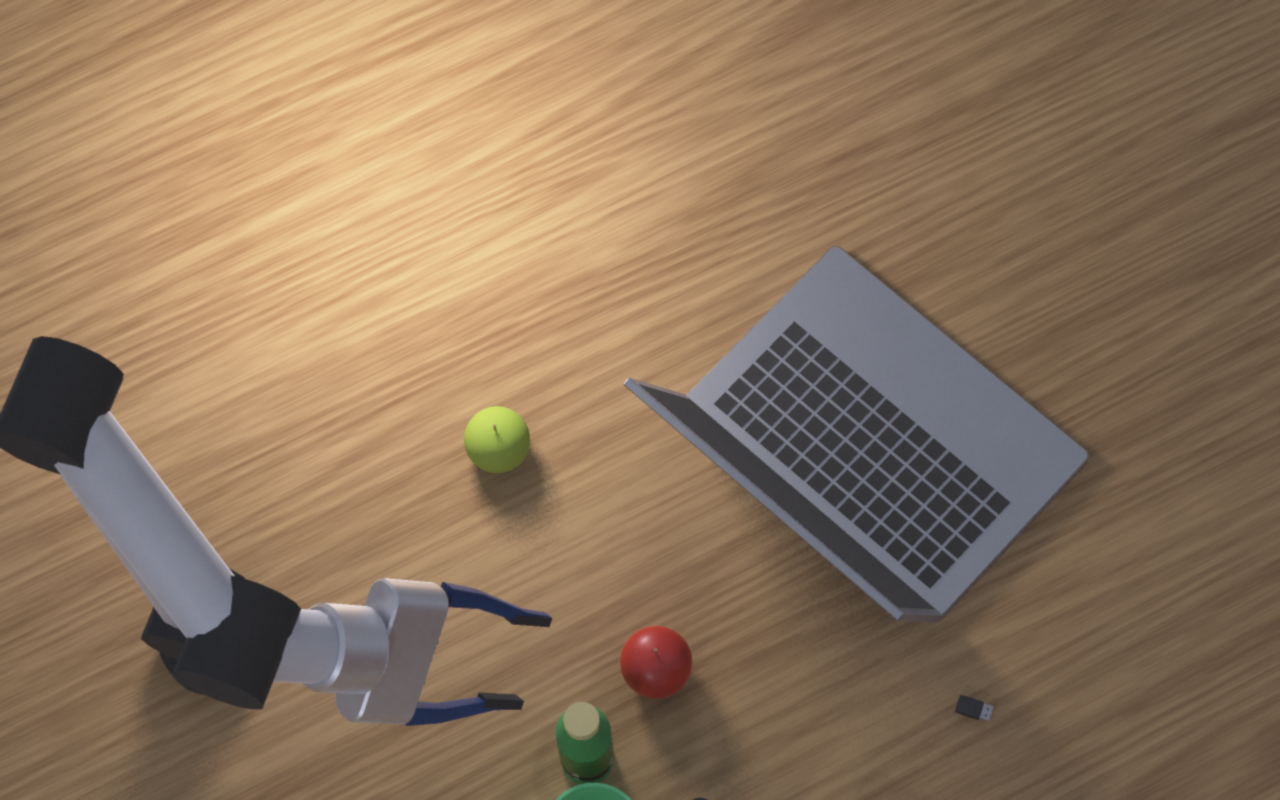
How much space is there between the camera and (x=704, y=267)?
2.841 metres

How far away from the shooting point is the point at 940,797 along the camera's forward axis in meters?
2.657

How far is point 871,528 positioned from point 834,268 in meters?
0.258

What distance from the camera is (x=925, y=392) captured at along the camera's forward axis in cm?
277.9

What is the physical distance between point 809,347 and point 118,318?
648 mm

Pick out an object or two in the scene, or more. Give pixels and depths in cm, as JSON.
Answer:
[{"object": "plug", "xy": [973, 708], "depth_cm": 267.6}, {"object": "bottle", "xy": [585, 743], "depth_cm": 256.1}]

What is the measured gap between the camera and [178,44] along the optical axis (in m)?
2.936

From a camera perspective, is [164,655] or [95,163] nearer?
[164,655]

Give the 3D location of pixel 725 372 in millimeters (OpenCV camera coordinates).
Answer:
(79, -25, 2790)

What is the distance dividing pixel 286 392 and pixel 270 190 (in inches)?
8.18

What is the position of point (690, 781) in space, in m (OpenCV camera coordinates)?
(0.045, 0.337, 2.666)

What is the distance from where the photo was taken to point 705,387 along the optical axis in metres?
2.785

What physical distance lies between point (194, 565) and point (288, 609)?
0.077m

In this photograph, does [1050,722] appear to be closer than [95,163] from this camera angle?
Yes

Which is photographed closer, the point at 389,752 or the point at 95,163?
the point at 389,752

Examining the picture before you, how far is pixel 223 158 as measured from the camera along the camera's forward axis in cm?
289.2

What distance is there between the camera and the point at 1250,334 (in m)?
2.805

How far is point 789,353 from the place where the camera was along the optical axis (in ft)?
9.172
